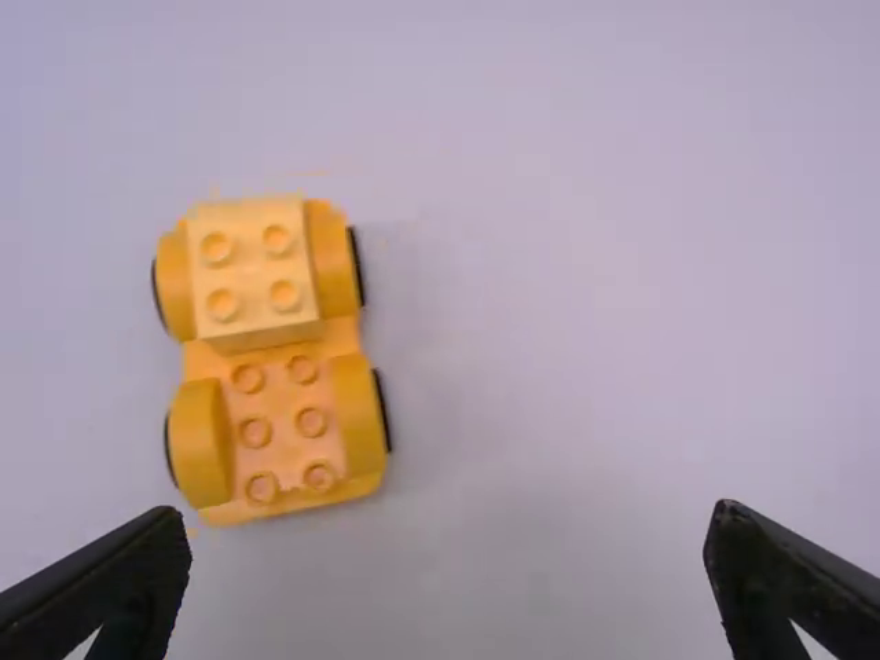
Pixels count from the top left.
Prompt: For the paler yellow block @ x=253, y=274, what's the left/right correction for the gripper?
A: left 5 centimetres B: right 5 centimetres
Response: A

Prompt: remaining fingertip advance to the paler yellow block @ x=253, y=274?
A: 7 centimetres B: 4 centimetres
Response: A

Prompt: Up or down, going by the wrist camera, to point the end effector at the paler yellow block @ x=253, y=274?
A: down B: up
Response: B

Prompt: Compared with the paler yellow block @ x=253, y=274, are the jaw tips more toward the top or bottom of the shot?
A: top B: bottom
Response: B

